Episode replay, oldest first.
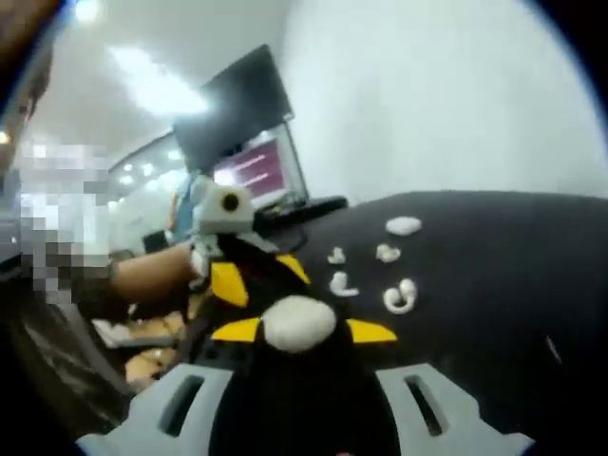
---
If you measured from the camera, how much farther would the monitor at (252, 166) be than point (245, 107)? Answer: ~5.6 inches.
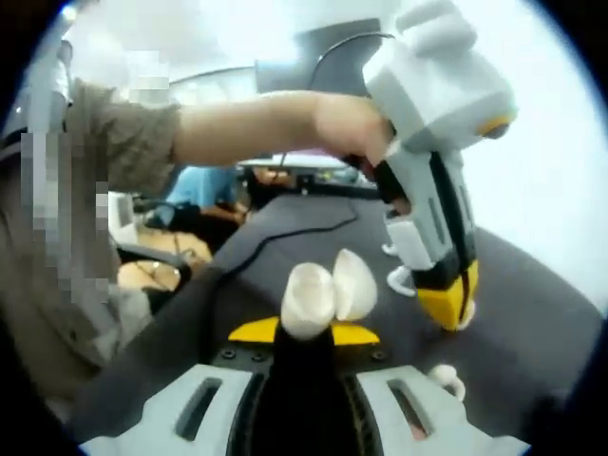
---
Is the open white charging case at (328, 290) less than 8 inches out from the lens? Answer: Yes.
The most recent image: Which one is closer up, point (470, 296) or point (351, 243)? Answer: Point (470, 296).
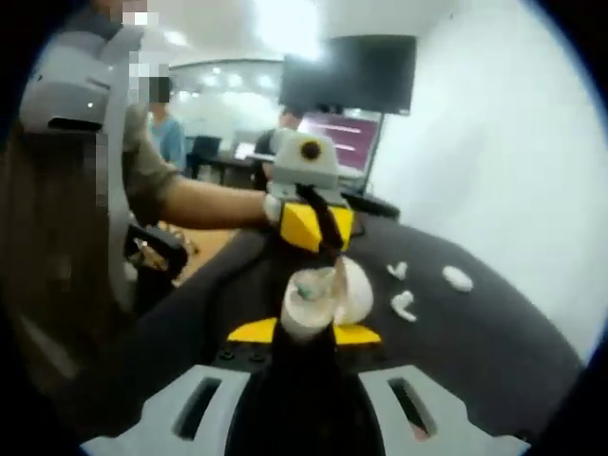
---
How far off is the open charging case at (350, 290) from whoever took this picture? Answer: ~3.8 inches.
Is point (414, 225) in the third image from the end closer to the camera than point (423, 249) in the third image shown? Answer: Yes.
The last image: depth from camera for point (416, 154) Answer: ~46.1 inches.
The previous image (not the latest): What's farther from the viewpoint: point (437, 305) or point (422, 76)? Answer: Point (437, 305).
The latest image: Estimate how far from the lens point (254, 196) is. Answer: ~11.9 inches.
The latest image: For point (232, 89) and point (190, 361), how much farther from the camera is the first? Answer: ~89.6 inches.
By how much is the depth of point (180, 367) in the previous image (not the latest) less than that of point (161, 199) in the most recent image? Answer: 7.1 inches.
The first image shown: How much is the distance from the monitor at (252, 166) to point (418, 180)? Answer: ~26.3 inches.
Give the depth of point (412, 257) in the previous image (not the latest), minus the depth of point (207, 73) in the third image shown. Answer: -84.2 inches.
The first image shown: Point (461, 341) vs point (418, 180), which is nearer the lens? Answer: Point (461, 341).
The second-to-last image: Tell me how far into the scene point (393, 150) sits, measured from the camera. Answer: ~3.2 inches.
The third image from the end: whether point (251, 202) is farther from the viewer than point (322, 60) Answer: No.
